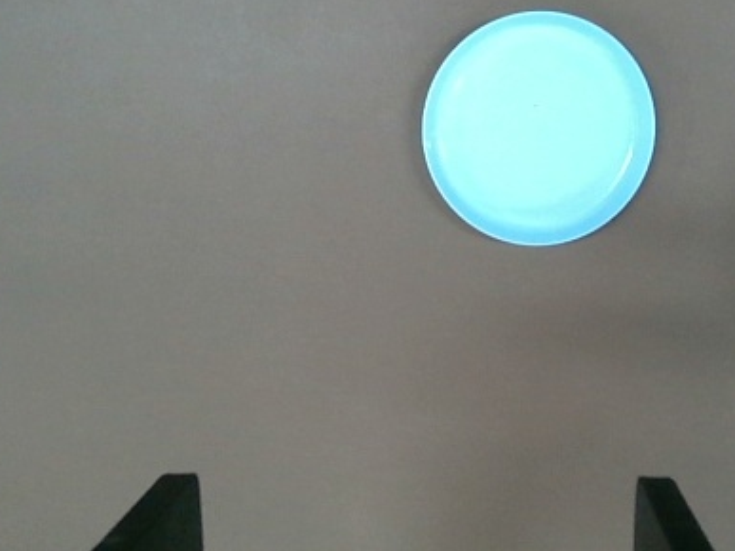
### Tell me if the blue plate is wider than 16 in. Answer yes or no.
No

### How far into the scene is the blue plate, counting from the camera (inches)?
23.6 in

